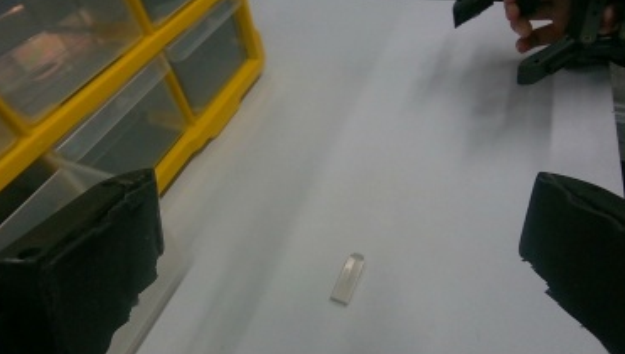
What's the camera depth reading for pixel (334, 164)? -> 13.2 inches
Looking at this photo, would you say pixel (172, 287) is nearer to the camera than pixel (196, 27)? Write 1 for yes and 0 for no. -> 1
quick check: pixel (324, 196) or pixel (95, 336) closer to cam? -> Pixel (95, 336)
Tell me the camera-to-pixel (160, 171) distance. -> 12.7 inches
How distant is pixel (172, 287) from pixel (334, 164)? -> 6.6 inches
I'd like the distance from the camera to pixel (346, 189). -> 12.4 inches
